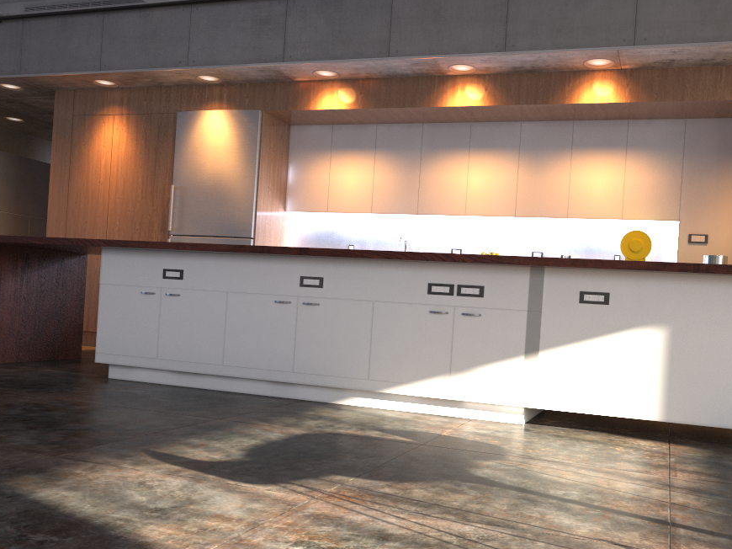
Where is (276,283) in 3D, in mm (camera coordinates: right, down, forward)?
(-571, 59, 4833)

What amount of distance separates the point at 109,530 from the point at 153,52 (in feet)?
20.2

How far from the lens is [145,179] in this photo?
790 centimetres

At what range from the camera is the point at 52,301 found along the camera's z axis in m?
6.39

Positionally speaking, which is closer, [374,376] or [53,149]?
[374,376]

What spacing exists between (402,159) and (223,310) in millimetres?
3080

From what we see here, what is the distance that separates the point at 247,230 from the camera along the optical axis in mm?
7349

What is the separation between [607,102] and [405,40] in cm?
176

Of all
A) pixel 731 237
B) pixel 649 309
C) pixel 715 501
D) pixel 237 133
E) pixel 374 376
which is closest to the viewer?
pixel 715 501

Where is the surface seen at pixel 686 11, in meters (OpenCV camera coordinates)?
(2.39, -1.96, 5.49)

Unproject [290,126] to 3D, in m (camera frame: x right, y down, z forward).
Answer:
(-0.78, -1.53, 7.91)

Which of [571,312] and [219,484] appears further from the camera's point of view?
[571,312]

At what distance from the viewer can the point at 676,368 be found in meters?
3.87

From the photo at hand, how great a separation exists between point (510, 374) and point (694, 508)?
5.79 feet

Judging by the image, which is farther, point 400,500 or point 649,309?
point 649,309

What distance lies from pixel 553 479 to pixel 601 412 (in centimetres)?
129

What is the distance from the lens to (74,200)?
27.0 feet

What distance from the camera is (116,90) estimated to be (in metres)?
8.10

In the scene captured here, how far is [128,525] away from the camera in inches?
80.5

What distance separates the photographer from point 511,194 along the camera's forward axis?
6.96 meters

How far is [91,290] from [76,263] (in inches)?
60.7

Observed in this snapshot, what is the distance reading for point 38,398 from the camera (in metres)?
4.24

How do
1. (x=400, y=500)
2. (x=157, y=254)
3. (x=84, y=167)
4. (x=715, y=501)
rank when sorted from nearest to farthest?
(x=400, y=500)
(x=715, y=501)
(x=157, y=254)
(x=84, y=167)
